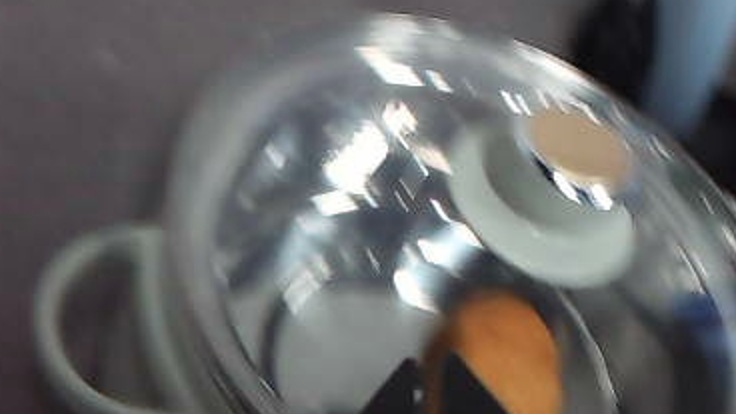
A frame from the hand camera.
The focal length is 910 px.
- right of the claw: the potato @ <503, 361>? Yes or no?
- Yes
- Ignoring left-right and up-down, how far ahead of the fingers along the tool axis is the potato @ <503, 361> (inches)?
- Still 7.5 inches.
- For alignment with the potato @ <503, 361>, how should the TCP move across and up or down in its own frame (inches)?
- Go 1.0 inches right and 4.6 inches down.
